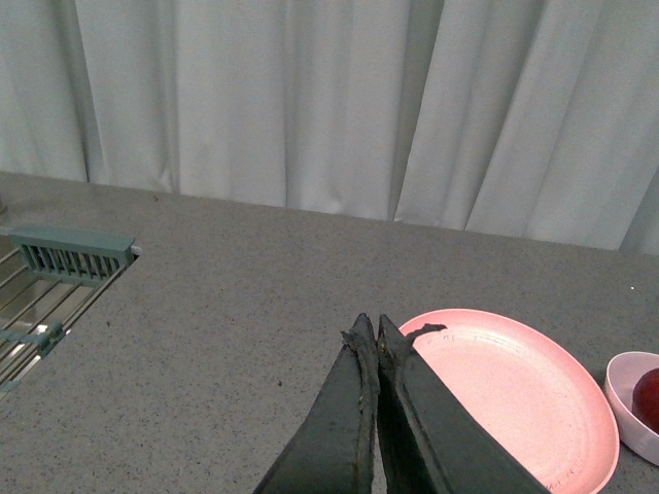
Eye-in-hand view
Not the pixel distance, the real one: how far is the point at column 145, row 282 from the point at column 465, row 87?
~538 millimeters

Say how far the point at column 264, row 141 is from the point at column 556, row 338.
~534 millimeters

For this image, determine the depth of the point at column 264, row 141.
~707 millimeters

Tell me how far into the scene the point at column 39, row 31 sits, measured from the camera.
~667 millimeters

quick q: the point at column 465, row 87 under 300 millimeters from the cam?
No

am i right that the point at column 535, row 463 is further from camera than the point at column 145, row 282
No

